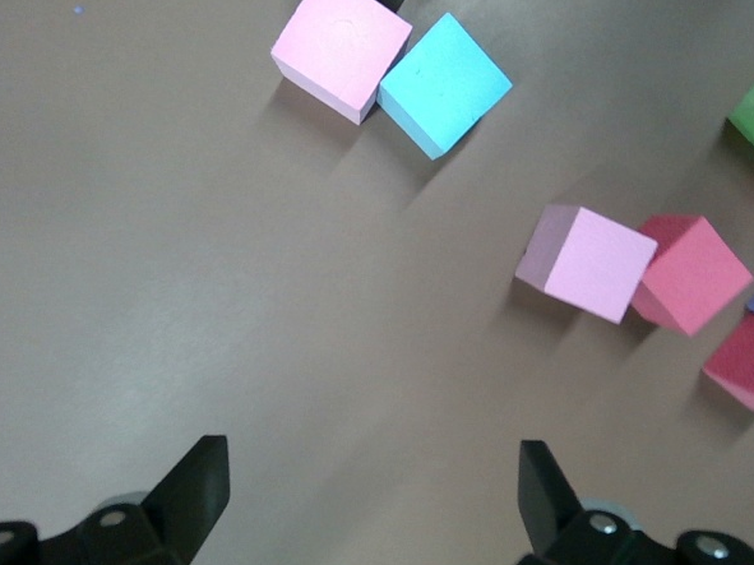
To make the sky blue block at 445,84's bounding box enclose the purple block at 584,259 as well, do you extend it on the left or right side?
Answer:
right
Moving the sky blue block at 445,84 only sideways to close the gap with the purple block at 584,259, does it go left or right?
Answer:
right
